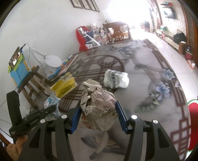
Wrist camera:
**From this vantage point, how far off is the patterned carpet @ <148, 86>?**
It's roughly 21.5 cm from the lens.

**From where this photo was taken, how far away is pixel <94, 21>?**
159.3 cm from the camera.

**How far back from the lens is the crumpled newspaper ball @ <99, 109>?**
9.4 cm from the camera.

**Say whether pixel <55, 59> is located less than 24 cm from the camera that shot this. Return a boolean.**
False

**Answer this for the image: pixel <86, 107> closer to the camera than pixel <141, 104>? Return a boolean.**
True

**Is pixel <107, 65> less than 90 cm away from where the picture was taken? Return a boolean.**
True

